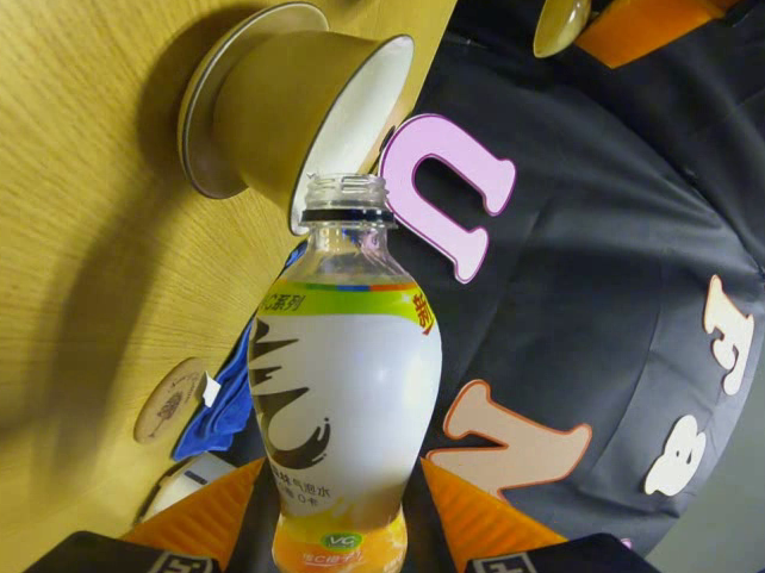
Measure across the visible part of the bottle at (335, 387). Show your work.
Physical size ≈ 5.4 cm
Edge pixels: (252, 387), (437, 387)
Size in pixels = 437 − 252 = 185 px
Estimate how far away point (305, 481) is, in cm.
10.4
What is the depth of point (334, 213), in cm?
10.8
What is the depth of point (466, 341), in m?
0.69
